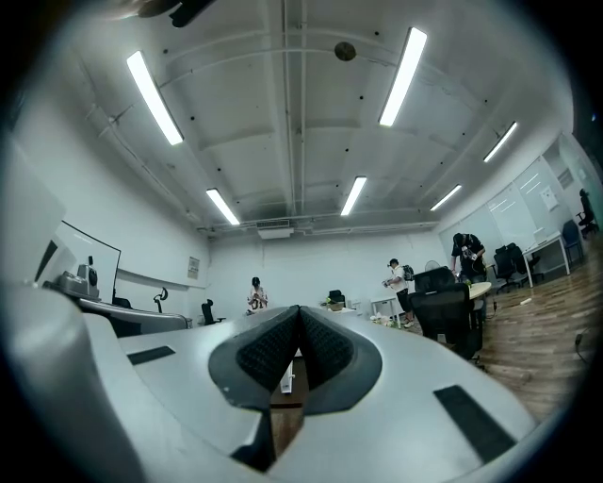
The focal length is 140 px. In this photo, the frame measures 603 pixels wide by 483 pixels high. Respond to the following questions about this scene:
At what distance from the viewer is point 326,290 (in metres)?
3.860

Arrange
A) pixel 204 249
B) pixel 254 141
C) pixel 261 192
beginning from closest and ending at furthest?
pixel 254 141 < pixel 261 192 < pixel 204 249

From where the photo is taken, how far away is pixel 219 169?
8.087ft

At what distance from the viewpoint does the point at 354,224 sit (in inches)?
177.34

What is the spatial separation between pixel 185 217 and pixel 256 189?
2.135 m

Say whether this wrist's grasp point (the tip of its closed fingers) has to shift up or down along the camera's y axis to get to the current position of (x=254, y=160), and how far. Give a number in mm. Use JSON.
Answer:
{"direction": "up", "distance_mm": 1562}

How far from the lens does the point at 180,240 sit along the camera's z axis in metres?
3.000

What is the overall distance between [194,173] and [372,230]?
4943mm

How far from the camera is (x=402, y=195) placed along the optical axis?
13.473 ft

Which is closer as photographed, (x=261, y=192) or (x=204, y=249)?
(x=261, y=192)

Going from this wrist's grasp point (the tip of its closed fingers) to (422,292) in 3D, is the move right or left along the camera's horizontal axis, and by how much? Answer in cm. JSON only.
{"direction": "right", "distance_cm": 98.8}

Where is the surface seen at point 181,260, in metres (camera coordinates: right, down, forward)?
(-3.055, 0.552, 2.991)

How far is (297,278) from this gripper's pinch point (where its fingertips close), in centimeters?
404.7

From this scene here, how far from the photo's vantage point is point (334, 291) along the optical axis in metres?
3.619

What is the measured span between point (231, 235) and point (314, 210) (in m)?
2.873

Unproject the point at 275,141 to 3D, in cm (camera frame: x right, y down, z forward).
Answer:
(-44.9, -169.4, 219.1)

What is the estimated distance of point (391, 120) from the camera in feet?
4.107

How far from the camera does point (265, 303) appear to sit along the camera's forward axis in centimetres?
308.2

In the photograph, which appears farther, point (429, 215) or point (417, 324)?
point (429, 215)

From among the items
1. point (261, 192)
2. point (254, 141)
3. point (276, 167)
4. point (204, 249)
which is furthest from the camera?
point (204, 249)

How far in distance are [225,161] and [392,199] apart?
16.213 ft

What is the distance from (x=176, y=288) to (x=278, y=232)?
3.060 meters

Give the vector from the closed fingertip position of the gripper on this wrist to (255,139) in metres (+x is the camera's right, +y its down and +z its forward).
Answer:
(-0.764, -1.746, 1.964)

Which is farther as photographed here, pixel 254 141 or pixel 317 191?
pixel 317 191

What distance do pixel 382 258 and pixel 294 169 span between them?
3641 mm

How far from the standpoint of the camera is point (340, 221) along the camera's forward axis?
14.912 ft

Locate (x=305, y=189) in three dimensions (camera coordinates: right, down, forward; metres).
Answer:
(0.112, -1.283, 3.543)
